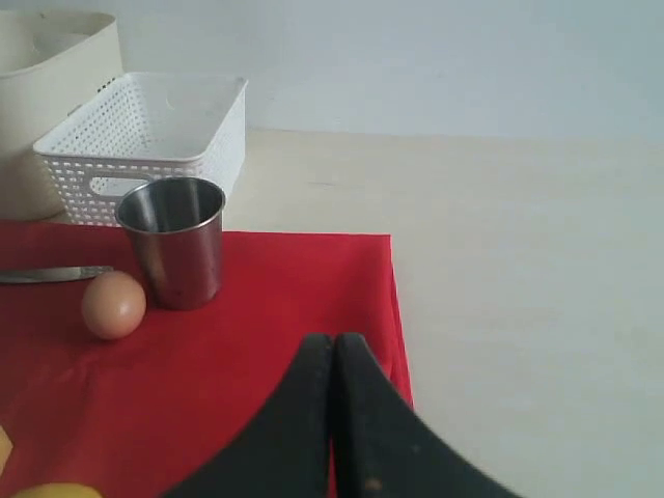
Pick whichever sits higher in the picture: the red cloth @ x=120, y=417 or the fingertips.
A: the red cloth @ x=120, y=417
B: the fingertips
B
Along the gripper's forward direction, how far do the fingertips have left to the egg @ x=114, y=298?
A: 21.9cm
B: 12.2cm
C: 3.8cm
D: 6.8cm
A
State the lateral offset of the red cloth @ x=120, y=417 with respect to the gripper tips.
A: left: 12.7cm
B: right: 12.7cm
A
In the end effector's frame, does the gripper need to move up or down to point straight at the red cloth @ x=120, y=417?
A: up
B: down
B
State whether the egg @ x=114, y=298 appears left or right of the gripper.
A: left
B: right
A
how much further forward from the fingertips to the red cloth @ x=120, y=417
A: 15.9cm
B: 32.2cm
A
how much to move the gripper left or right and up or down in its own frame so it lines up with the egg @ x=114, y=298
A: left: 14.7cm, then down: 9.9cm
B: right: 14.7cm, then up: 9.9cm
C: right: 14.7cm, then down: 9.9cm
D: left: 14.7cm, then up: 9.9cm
A
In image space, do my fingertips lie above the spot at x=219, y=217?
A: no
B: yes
A
